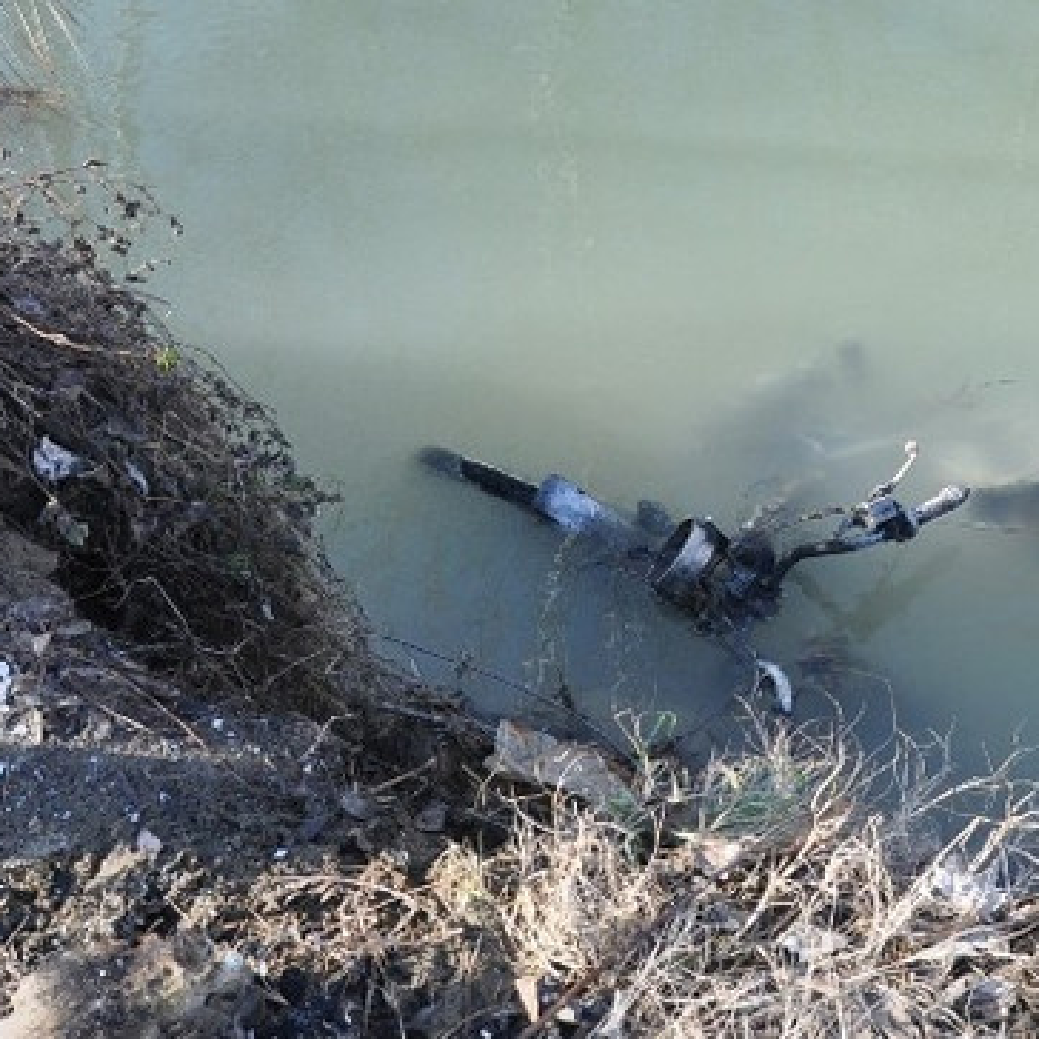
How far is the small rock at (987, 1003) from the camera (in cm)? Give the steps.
Opposite edges: (962, 999), (1017, 999)
Physical span ≈ 9.5 cm
Apparent span = 1017 − 962 = 55 px
Focal length ≈ 1590 px
Distance from the camera = focal length × physical span ÷ apparent span = 1590 × 9.5 ÷ 55 = 274.6 cm
